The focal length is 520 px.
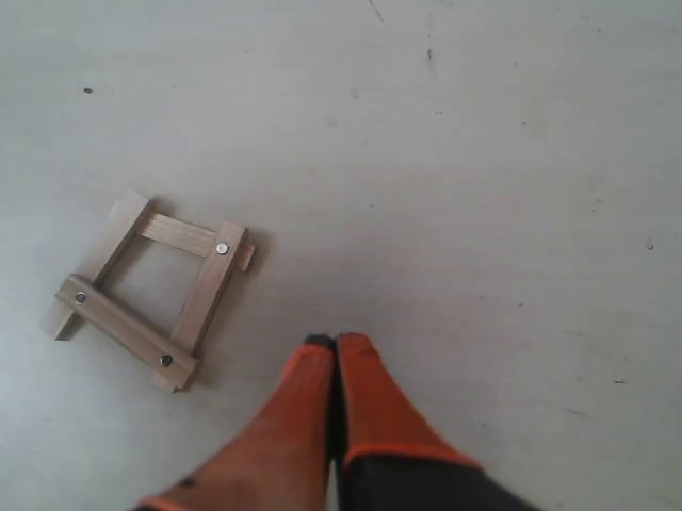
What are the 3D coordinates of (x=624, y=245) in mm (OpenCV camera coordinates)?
(165, 7, 306)

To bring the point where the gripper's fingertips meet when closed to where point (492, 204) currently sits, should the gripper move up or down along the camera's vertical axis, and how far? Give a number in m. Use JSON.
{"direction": "up", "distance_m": 0.050}

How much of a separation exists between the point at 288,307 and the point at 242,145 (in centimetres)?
12.4

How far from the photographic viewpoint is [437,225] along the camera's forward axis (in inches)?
13.04

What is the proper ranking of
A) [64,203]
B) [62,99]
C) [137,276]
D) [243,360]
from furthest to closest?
1. [62,99]
2. [64,203]
3. [137,276]
4. [243,360]

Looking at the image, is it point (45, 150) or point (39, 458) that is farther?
point (45, 150)

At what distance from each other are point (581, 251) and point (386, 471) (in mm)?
278

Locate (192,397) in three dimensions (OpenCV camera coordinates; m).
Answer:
(-0.091, 0.102, 0.327)

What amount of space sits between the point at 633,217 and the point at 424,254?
12.2 cm

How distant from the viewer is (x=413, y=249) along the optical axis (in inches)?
12.97

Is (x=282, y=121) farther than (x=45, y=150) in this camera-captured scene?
No

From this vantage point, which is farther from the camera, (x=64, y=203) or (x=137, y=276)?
(x=64, y=203)

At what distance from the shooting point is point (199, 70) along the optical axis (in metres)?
0.404

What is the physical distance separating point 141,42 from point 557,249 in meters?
0.349

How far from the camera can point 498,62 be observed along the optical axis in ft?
1.171

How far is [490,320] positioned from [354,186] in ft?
0.398

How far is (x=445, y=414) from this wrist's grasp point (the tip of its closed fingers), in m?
0.200

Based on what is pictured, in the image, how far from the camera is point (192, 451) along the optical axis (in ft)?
1.040

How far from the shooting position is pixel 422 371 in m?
0.307

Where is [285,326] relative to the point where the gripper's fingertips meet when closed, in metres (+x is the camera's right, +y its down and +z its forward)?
(-0.034, 0.027, 0.210)

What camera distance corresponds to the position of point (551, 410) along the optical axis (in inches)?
11.33

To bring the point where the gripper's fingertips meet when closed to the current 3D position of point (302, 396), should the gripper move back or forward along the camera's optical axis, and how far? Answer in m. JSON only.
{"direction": "back", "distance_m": 0.033}

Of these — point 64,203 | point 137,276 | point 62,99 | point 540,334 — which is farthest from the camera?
point 62,99

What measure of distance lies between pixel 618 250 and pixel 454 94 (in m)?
0.143

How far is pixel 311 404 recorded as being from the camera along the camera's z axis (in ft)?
0.281

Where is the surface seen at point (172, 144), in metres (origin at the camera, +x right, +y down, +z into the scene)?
(-0.123, -0.066, 0.388)

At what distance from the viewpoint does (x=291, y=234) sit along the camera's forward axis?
348 millimetres
